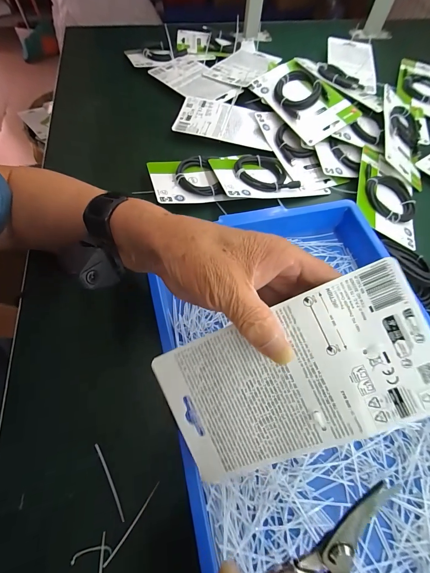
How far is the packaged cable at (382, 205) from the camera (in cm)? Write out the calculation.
Edges: (365, 146), (413, 251)
Actual span ≈ 17.3 cm
Span in the image = √((413 − 365)² + (251 − 146)²) = 115 px
Focal length ≈ 270 px
Depth = focal length × actual span / span in the image = 270 × 17.3 / 115 = 40.6 cm
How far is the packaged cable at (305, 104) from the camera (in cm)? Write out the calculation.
Edges: (272, 69), (336, 131)
Actual span ≈ 15.5 cm
Span in the image = √((336 − 272)² + (131 − 69)²) = 89 px
Depth = focal length × actual span / span in the image = 270 × 15.5 / 89 = 47.0 cm
